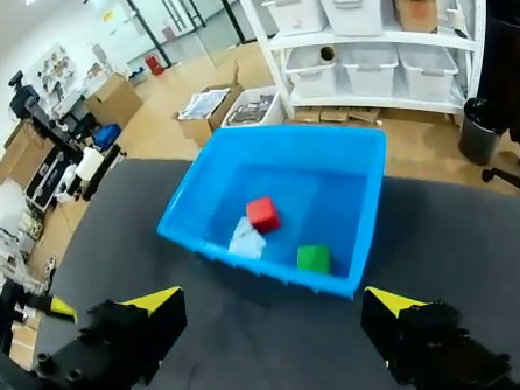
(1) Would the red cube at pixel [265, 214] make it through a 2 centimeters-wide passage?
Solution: No.
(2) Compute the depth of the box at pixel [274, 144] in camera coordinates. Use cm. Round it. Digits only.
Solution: 31
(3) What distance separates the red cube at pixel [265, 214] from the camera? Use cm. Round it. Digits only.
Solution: 27
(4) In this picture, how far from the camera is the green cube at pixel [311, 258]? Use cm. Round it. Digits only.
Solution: 24
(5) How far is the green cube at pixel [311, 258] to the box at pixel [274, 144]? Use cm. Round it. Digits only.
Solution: 15
